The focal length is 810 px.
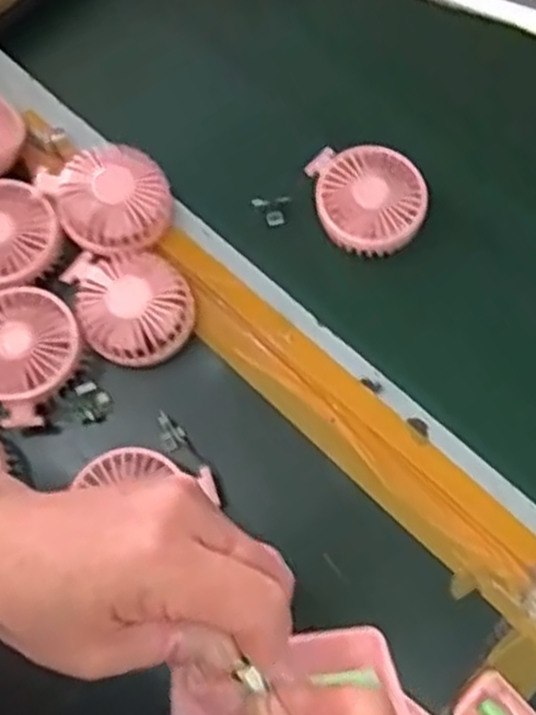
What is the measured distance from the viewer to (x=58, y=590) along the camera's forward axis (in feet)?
0.89

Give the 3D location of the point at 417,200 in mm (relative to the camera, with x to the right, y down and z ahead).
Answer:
(124, -130, 660)

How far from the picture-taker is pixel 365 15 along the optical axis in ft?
2.70

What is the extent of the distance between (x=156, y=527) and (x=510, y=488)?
42.8 cm

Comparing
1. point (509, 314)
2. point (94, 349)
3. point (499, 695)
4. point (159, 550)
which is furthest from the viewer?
point (509, 314)

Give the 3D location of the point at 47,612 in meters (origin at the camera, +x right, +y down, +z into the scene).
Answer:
(-0.070, 0.081, 0.272)

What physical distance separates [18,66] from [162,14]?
15.7cm

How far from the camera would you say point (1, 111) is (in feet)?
2.30

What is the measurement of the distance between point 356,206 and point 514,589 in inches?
12.96

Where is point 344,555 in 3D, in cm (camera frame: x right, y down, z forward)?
(7.7, 19.8, 81.9)

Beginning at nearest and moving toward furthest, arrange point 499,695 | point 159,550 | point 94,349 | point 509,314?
point 159,550 → point 499,695 → point 94,349 → point 509,314

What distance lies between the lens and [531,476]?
0.77 metres

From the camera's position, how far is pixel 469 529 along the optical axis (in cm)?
63.0

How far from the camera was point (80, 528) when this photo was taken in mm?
275

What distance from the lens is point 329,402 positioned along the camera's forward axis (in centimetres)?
65.1

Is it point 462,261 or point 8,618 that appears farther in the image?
point 462,261

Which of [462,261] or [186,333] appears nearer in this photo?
[186,333]

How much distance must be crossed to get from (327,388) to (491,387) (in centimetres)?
23.3

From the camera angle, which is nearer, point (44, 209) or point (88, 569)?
point (88, 569)

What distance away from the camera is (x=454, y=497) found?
63.2 cm

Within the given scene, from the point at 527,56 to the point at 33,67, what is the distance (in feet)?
1.63

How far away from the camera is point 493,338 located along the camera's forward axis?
31.86 inches

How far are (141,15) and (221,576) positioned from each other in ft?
2.34
